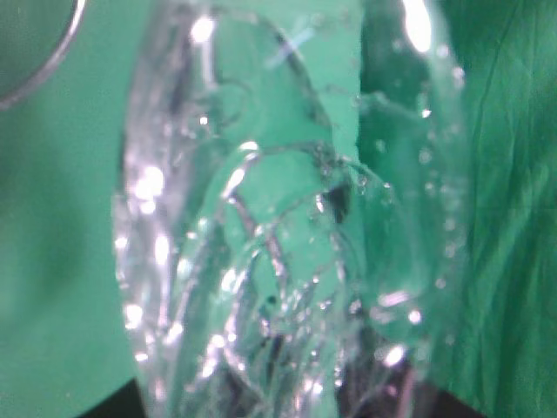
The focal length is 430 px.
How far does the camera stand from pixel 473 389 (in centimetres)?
37.8

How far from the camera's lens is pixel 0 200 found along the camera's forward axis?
138 millimetres

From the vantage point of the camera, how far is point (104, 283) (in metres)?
0.174

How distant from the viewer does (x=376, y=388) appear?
0.073 meters

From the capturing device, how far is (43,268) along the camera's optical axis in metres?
0.152

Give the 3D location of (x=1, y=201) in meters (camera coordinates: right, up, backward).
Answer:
(-0.089, -0.003, -0.138)

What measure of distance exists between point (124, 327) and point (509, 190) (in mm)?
340

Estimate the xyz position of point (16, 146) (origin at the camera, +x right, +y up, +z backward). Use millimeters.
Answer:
(-87, 15, -142)

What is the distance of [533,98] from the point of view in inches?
14.77

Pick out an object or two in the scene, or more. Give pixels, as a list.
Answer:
- bottle (287,245)

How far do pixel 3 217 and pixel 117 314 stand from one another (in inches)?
2.47

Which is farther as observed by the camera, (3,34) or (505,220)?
(505,220)

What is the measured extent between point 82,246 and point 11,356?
42 millimetres

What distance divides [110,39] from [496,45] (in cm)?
33.1

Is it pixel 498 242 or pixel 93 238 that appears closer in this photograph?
pixel 93 238

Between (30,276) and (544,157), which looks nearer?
(30,276)

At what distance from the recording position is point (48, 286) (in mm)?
153

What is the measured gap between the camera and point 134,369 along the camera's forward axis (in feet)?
0.613
